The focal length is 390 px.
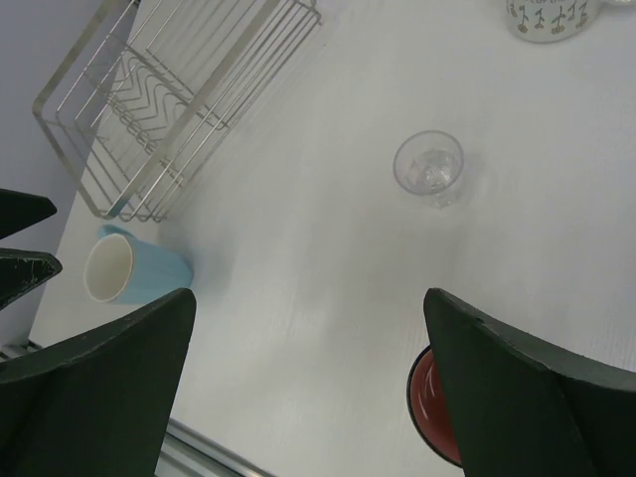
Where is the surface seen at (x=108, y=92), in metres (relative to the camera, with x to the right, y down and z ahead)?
(-0.389, -0.277, 0.717)

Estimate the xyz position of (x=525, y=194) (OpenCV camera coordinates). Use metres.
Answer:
(0.203, -0.047, 0.379)

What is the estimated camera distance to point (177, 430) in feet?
1.625

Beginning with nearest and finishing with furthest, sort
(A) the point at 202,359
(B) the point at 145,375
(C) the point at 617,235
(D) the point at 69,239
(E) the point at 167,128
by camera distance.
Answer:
(B) the point at 145,375
(C) the point at 617,235
(A) the point at 202,359
(E) the point at 167,128
(D) the point at 69,239

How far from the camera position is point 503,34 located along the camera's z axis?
0.423m

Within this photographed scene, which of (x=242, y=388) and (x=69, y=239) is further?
(x=69, y=239)

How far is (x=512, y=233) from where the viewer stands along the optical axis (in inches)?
14.83

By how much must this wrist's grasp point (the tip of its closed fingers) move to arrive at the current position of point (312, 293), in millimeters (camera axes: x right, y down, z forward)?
(-2, 40, 306)

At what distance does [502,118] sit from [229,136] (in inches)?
14.25

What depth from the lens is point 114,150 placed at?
676mm

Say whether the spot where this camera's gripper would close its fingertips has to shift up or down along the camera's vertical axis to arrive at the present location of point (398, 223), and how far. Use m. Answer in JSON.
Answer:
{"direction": "up", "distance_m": 0.041}

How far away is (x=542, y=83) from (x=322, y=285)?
31.4 centimetres

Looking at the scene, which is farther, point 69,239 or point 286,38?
point 69,239

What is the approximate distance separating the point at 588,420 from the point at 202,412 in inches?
19.69

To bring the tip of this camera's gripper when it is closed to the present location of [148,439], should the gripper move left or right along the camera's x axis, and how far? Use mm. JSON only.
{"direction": "left", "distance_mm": 43}

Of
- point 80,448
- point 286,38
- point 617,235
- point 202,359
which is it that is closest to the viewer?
point 80,448

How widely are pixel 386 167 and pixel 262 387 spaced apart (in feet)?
0.965

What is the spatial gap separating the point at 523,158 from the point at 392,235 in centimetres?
15.1

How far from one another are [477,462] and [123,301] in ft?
1.462

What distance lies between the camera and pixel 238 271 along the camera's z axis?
506 mm

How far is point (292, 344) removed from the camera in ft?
1.481

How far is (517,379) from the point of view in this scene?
8.2 cm

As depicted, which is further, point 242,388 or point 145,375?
point 242,388

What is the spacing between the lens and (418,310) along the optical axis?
0.399 metres

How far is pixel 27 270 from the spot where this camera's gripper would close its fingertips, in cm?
16.4

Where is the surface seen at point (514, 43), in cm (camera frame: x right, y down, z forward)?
(21.2, -21.4, 41.5)

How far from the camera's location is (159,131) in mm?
634
